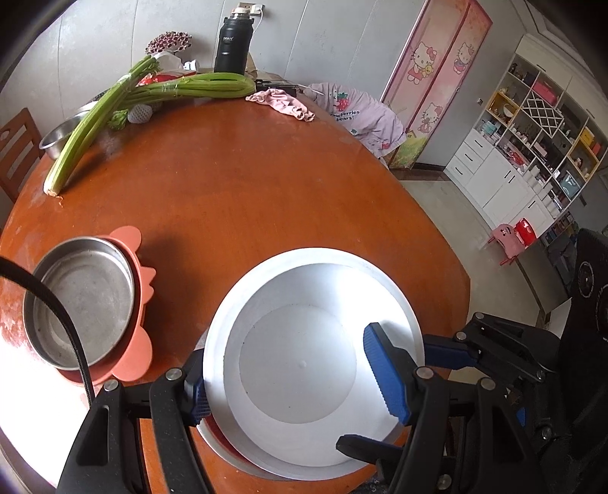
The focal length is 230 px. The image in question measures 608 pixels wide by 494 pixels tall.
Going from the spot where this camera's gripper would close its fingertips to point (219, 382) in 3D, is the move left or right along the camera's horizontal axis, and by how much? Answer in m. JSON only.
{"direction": "left", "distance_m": 0.030}

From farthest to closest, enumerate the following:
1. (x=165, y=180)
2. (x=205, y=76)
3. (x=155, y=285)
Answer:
(x=205, y=76) → (x=165, y=180) → (x=155, y=285)

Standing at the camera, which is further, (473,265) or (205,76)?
(473,265)

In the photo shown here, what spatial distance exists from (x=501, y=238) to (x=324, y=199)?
243.6 cm

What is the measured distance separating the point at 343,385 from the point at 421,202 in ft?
7.25

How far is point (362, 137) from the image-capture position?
45.68 inches

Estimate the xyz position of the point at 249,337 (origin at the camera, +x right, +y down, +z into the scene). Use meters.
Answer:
(-0.026, 0.036, 0.111)

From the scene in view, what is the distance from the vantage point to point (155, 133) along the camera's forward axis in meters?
0.36

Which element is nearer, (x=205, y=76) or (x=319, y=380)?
(x=319, y=380)

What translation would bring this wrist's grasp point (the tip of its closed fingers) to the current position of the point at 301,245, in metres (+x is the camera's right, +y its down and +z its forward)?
(0.000, -0.058, 0.152)

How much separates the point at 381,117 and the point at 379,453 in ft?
4.47

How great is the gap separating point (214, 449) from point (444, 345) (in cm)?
16.2

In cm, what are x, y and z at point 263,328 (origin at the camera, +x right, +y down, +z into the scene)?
(-2.0, 3.3, 11.5)

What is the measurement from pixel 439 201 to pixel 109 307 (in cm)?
258.4

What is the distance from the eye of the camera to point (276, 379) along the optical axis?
0.363 ft

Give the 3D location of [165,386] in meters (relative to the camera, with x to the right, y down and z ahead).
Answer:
(-0.048, 0.043, 0.064)

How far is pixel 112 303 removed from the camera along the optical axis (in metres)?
0.17

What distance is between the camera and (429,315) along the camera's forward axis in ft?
0.90

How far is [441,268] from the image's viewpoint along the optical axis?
1.087ft

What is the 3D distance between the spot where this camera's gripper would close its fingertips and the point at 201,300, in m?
0.13

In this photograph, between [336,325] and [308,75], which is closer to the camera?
[336,325]

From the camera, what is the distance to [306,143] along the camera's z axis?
43.6 cm

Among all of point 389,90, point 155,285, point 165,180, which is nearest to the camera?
point 155,285

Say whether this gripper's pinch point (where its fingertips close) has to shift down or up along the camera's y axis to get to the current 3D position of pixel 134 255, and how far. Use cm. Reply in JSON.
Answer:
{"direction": "up", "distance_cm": 4.4}

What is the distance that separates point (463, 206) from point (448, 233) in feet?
2.87

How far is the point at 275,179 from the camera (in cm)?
34.1

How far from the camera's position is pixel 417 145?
1884mm
